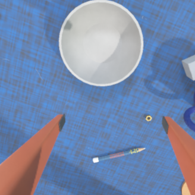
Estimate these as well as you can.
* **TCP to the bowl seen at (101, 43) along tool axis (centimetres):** 15.3
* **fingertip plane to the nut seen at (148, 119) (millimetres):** 150
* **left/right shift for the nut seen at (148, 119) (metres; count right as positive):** +0.062
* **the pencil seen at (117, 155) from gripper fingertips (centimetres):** 21.9
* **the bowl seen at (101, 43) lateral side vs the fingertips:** left
